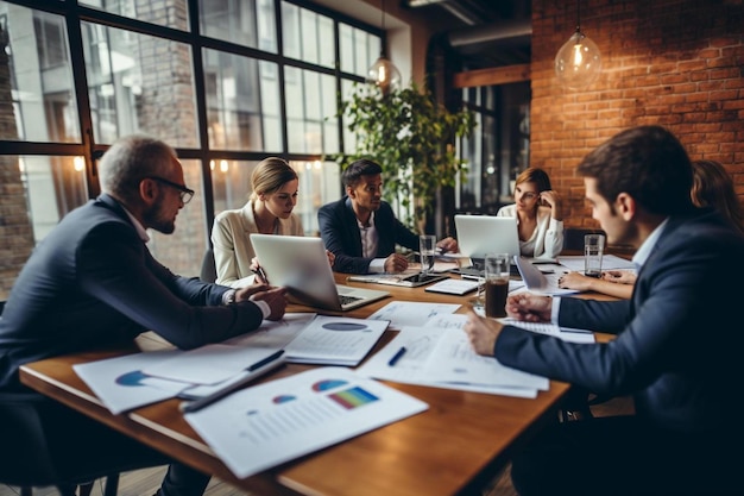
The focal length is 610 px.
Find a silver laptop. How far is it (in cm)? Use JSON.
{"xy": [307, 272], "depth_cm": 126.5}
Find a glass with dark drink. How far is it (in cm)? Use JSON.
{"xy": [497, 283], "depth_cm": 118.7}
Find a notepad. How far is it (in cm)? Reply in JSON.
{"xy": [335, 340], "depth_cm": 106.1}
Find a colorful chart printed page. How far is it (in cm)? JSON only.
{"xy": [297, 416], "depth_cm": 79.1}
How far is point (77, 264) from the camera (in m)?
1.016
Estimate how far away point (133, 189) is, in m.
1.131
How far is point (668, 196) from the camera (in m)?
0.917
